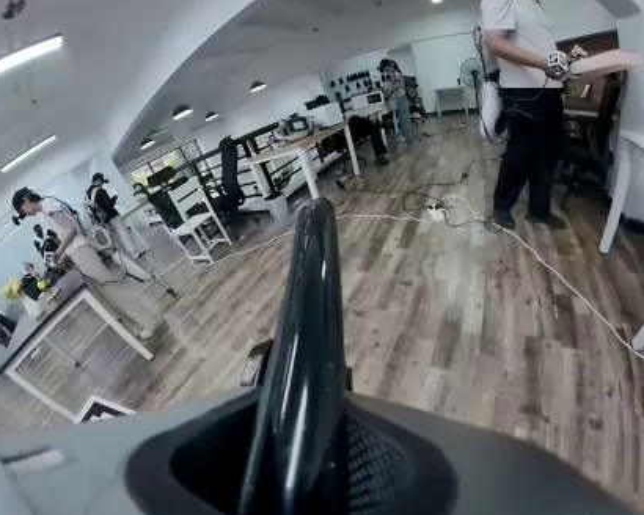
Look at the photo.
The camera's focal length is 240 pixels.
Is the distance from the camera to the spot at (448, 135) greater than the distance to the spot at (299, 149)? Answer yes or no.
Yes
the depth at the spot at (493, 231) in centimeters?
156
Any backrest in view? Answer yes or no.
Yes
